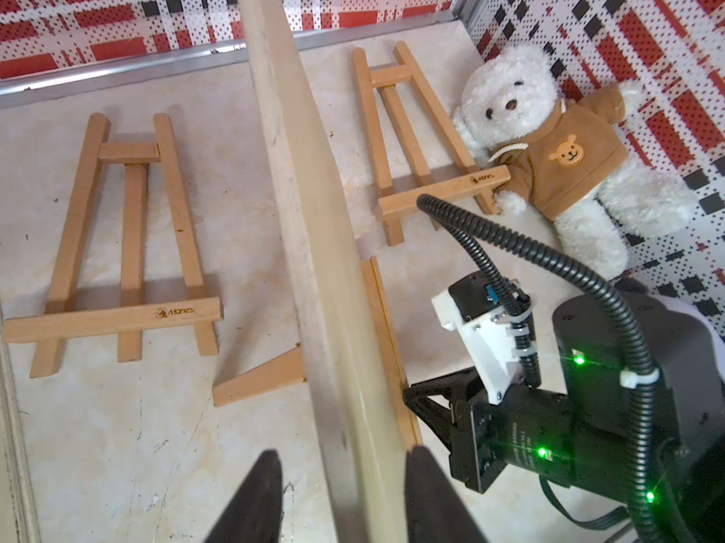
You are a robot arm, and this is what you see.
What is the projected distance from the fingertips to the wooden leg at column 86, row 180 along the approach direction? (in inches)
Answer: ~13.4 inches
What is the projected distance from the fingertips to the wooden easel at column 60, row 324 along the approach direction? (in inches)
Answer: ~8.7 inches
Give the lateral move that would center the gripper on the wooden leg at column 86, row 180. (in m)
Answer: 0.283 meters left
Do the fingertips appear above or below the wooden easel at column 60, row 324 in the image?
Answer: below
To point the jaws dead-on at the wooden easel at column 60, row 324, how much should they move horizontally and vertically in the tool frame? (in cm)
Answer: 26.4 centimeters left / 11.9 centimeters down
